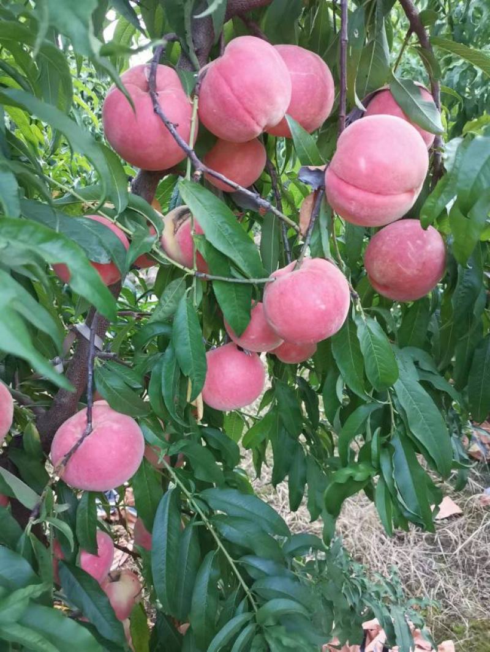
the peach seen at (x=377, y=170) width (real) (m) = 0.083
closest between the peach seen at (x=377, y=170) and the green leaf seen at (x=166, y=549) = peach
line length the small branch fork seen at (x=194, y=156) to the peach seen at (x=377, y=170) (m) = 0.133
